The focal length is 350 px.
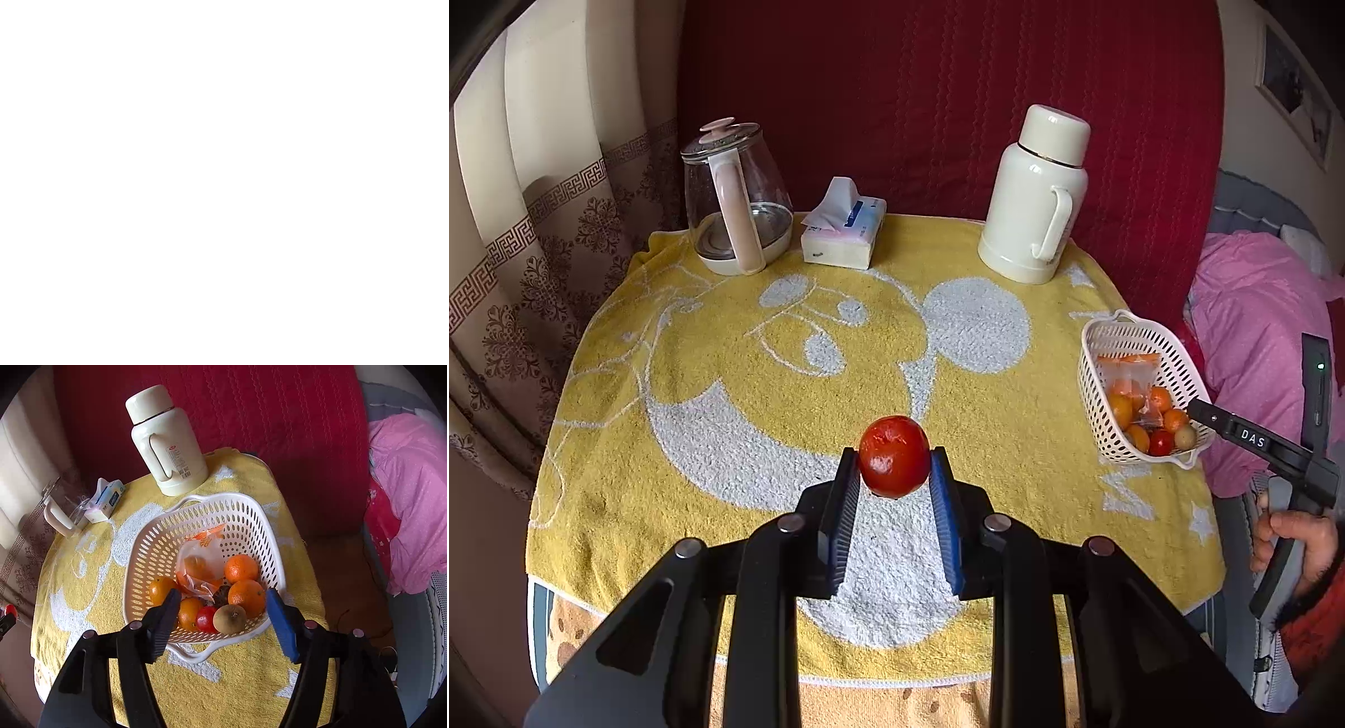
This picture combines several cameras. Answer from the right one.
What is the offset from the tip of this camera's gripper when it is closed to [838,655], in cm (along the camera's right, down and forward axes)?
(-3.9, 17.1, 5.2)

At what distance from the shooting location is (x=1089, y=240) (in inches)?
33.64

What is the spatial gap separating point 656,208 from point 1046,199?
2.972 ft

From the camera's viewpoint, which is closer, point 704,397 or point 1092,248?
point 704,397

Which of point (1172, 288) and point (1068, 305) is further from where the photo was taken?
point (1172, 288)

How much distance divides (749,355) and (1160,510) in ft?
1.553

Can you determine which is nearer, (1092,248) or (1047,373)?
(1047,373)

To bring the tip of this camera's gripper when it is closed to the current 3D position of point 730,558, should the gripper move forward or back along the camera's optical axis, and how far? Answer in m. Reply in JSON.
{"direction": "back", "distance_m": 0.060}

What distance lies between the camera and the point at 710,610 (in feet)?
0.186

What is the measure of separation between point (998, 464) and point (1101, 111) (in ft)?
3.277

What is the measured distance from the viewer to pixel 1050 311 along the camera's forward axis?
416 millimetres

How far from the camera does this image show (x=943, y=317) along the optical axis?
395mm

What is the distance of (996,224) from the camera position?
0.428 metres

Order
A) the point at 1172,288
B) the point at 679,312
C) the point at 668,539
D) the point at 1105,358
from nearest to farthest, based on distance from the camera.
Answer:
the point at 668,539 < the point at 1105,358 < the point at 679,312 < the point at 1172,288

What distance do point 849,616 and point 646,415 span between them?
0.273 metres

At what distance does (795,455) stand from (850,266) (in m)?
0.263

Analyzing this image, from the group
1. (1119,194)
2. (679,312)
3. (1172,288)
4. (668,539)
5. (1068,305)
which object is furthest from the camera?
(1172,288)

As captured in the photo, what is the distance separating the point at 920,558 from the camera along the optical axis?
238 mm

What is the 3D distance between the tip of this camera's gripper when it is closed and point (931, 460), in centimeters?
1.9

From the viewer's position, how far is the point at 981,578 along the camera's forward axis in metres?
0.066

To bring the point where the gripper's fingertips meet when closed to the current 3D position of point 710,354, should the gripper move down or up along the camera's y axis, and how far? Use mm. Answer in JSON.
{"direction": "up", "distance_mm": 51}

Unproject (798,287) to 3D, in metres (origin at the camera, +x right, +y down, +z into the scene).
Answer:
(-0.119, -0.103, 0.415)

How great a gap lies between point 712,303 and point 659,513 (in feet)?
0.860

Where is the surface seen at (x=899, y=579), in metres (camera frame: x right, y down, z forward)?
(0.005, 0.160, 0.227)

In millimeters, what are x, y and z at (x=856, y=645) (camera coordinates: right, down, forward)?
(-27, 199, 189)

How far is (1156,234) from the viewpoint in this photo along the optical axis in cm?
79.8

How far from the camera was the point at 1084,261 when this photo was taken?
1.674 feet
